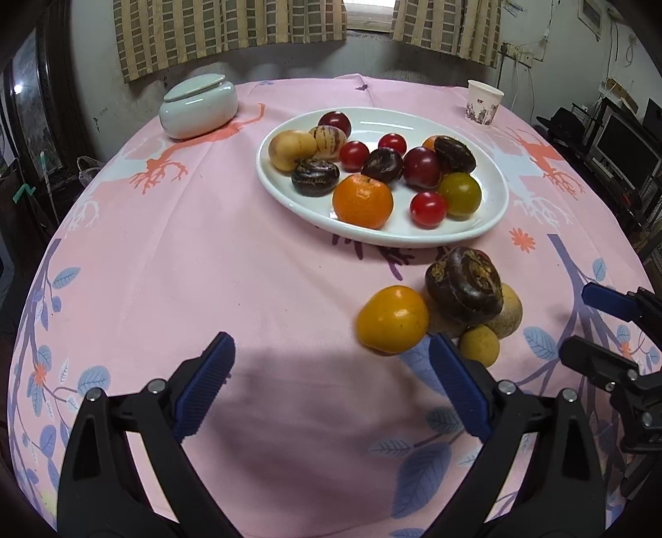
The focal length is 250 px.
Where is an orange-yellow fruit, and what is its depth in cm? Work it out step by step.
Pixel: (393, 319)
Edge pixels: (369, 349), (418, 293)
Apparent size = √((418 − 369)² + (349 − 293)²) = 74 px
True size ≈ 4.1 cm
Depth = focal length × true size ÷ apparent size = 250 × 4.1 ÷ 74 = 13.9 cm
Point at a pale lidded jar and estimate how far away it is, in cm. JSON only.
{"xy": [199, 108], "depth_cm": 29.0}
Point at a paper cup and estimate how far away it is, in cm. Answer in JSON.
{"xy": [484, 104], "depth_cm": 32.6}
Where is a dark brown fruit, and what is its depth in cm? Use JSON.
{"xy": [466, 286], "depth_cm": 11.4}
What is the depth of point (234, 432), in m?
0.114
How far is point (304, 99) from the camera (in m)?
0.387
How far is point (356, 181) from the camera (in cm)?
17.4
